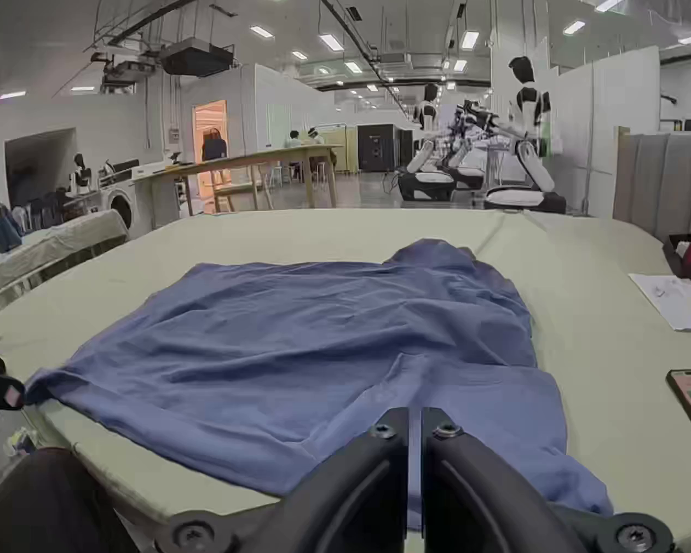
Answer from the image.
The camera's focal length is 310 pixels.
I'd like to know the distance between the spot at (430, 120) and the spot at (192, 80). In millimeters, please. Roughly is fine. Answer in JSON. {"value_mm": 6805}
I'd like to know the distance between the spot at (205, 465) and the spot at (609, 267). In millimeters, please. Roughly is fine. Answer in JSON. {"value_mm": 724}
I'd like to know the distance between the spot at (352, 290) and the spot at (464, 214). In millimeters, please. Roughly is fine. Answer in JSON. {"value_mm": 709}
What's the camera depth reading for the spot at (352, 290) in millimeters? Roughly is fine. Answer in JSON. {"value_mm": 467}
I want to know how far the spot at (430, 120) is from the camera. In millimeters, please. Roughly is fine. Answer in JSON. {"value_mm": 3411}
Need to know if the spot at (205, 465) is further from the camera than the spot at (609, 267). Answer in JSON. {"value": false}
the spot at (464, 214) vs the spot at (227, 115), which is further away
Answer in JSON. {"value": "spot at (227, 115)"}
